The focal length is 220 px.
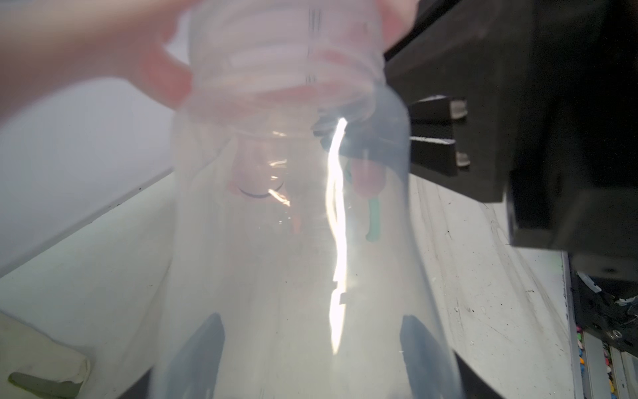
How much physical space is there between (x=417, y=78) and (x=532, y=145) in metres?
0.04

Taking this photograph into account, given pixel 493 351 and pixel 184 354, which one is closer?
pixel 184 354

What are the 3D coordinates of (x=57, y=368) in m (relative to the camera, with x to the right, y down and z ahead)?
(-0.291, 0.183, 0.254)

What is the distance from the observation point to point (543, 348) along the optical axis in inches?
12.23

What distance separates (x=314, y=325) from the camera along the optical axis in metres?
0.29

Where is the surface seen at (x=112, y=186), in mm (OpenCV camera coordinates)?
(-380, -17, 423)

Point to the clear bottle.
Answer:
[276, 241]

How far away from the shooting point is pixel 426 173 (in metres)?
0.10

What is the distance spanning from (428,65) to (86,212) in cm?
56.3

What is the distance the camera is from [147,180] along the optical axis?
0.47 meters

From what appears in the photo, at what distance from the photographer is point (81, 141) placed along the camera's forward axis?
360 mm

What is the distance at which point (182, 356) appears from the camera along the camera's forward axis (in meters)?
0.07

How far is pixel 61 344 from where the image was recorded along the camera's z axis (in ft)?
0.90

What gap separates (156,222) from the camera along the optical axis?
39.6 cm

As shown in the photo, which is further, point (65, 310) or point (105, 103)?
point (105, 103)

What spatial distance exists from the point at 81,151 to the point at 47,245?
15.4cm

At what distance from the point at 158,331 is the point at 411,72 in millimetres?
382

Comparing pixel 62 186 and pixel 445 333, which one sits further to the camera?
pixel 62 186
